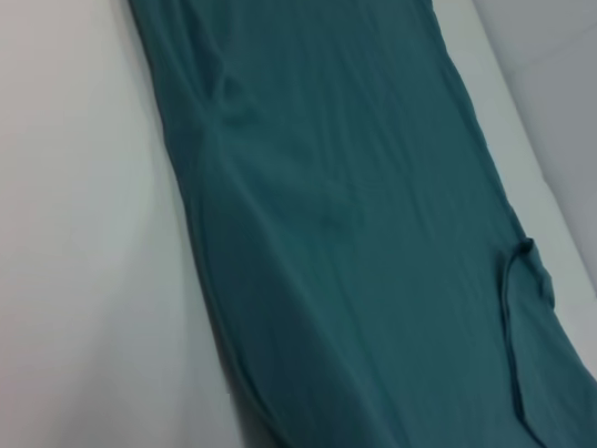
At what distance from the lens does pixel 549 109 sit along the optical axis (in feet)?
3.393

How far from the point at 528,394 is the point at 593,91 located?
665mm

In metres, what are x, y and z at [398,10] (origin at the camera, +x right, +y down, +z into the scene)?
(0.098, -0.209, 0.671)

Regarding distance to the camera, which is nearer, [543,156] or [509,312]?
[509,312]

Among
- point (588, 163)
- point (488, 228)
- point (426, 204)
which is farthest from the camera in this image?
point (588, 163)

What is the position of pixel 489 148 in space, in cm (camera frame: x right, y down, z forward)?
(21.4, -8.5, 76.2)

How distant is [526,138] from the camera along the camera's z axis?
3.326 feet

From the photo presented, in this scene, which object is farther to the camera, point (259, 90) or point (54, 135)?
point (259, 90)

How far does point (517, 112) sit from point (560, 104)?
0.064 m

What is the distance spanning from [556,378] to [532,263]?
111 mm

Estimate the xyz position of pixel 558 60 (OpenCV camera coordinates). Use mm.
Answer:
(395, -249, 1045)

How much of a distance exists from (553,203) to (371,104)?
56.5 centimetres

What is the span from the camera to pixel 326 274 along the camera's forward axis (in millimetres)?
327

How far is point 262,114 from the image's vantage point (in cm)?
33.2

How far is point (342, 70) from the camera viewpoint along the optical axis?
0.456 meters

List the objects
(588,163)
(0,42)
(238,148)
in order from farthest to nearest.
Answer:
1. (588,163)
2. (238,148)
3. (0,42)

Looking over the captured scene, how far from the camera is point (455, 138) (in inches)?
24.79

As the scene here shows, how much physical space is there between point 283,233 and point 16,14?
0.137 meters

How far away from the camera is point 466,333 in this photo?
436mm

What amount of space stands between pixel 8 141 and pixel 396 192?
0.895 ft

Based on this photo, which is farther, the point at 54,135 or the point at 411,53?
the point at 411,53

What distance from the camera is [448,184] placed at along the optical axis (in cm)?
54.4

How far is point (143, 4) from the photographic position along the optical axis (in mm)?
290
